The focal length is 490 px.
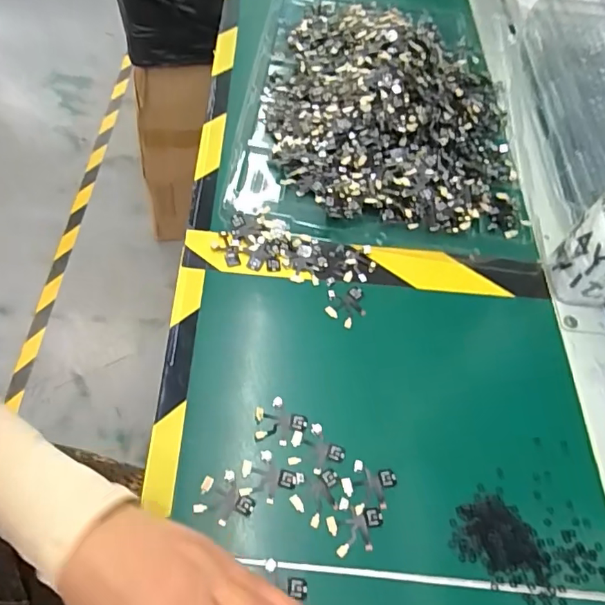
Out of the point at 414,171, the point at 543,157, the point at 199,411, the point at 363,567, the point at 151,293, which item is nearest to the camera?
the point at 363,567

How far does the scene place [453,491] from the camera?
0.33 meters

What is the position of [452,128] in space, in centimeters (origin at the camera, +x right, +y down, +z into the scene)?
(13.9, -16.4, 51.0)

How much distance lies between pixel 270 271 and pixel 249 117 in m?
0.19

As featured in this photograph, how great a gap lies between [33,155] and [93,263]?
0.52 metres

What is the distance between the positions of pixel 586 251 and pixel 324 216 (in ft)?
0.64

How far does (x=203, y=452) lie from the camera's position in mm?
316

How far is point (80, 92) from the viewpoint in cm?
163.5

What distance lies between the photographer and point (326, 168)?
46.5 centimetres

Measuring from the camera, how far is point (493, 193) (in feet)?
1.60

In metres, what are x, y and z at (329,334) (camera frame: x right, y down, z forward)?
(0.018, 0.025, 0.384)

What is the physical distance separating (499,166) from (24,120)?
168.8 centimetres

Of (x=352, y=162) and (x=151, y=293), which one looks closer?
(x=352, y=162)

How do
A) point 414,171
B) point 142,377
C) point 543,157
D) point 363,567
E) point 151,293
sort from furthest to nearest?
point 151,293 → point 142,377 → point 543,157 → point 414,171 → point 363,567

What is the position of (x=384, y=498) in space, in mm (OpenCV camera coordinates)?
(51, 126, 323)

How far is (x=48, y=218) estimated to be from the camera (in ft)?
4.42

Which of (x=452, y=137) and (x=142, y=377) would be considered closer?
(x=452, y=137)

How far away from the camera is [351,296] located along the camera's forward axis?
0.40 m

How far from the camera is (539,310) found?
16.92 inches

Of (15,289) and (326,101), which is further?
(15,289)

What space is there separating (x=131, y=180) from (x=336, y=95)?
1087 millimetres

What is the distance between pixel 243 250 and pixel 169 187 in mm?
891

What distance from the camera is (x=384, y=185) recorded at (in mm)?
458
